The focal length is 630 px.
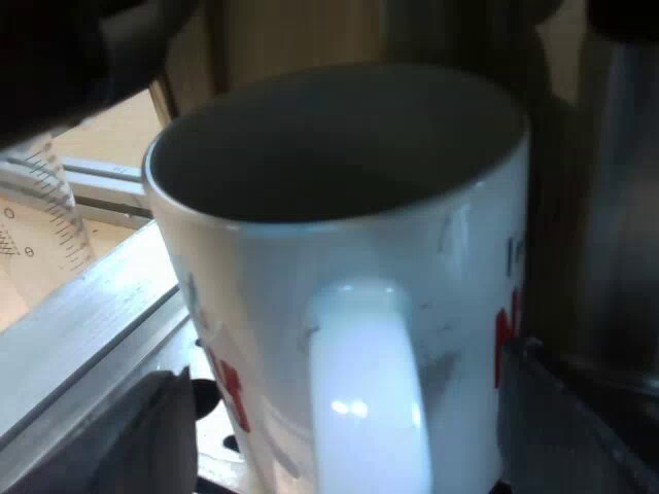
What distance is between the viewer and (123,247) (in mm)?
301

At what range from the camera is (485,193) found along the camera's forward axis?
0.112 meters

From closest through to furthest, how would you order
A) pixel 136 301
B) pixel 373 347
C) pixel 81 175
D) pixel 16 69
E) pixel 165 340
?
pixel 16 69, pixel 373 347, pixel 165 340, pixel 136 301, pixel 81 175

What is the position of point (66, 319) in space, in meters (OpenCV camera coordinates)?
(-0.112, 0.025, 0.260)

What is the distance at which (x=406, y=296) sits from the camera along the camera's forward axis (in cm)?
11.3

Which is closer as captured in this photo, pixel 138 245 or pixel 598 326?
pixel 598 326

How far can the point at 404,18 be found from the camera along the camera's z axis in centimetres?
15.7

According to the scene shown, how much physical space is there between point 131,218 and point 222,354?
30.3cm

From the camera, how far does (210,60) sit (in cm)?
19.2

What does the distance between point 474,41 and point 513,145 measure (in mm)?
43

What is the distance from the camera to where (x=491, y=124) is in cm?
13.4

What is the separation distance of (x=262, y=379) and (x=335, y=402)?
0.038 meters

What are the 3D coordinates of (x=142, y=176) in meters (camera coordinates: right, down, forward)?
(-0.041, -0.017, 0.131)

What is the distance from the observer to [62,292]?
0.912 feet

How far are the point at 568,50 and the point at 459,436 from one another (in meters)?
0.088

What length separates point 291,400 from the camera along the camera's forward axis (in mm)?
125

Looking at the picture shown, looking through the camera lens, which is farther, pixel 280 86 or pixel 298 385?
pixel 280 86
